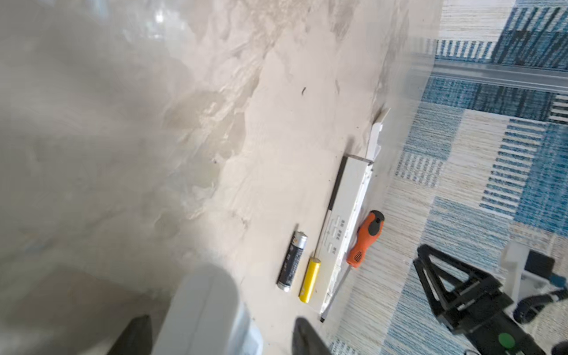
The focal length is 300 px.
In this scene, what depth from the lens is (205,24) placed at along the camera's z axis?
0.087 m

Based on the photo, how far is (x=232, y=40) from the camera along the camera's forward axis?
0.332ft

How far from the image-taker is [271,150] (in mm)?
156

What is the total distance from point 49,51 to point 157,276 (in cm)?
7.8

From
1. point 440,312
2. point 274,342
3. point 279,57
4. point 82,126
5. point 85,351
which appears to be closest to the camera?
point 82,126

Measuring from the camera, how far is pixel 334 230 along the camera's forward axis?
305 mm

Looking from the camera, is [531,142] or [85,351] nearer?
[85,351]

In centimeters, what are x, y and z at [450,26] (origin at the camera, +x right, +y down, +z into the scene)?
(34.1, -30.2, 70.8)

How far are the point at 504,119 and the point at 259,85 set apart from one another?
86.0 cm

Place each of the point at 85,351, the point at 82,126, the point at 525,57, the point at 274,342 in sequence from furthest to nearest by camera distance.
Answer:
the point at 525,57 → the point at 274,342 → the point at 85,351 → the point at 82,126

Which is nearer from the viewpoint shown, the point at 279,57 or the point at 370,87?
the point at 279,57

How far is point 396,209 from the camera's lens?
85.5 cm

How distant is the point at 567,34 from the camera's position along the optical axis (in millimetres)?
669

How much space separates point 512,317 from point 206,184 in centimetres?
51.4

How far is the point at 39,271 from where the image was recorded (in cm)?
6.2

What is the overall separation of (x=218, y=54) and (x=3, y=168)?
0.070 m

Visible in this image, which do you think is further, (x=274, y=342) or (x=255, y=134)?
(x=274, y=342)

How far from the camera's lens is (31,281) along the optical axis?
6.1 centimetres

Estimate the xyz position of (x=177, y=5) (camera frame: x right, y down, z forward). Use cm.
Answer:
(-3.0, -4.5, 7.6)

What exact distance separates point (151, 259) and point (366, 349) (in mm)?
858

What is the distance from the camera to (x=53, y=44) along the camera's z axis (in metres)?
0.051

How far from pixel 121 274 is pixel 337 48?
17.3 centimetres

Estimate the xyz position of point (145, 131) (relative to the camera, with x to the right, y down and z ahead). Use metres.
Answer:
(-0.040, -0.012, 0.079)
